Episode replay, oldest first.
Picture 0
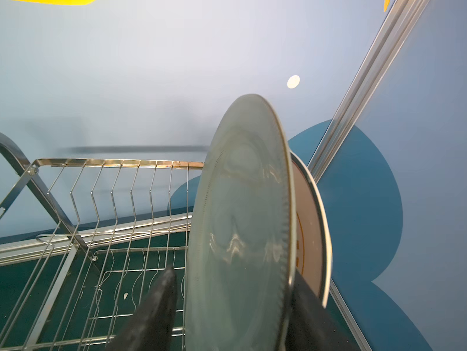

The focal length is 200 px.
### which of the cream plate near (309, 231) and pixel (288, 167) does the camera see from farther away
the cream plate near (309, 231)

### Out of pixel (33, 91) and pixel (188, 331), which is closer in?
pixel (188, 331)

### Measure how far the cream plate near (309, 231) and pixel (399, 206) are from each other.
around 38.4 cm

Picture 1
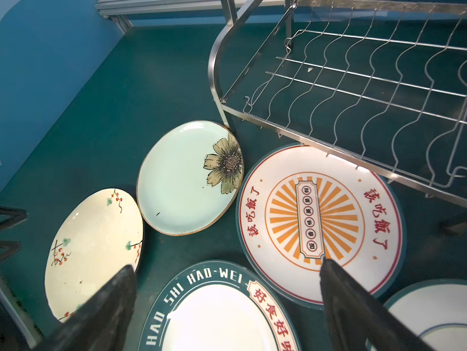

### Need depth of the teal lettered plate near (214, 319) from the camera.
around 26.4 cm

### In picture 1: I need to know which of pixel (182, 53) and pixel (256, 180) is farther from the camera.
pixel (182, 53)

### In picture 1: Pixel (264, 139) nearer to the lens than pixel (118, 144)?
yes

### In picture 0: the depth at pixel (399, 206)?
around 42.1 cm

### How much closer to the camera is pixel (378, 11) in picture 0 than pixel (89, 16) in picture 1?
22.1 cm

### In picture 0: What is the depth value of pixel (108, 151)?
around 35.6 cm

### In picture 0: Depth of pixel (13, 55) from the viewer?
around 22.0 cm

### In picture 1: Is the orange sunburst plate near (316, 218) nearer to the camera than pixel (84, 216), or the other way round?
the orange sunburst plate near (316, 218)

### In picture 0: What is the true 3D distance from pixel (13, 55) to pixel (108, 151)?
around 17.1 cm

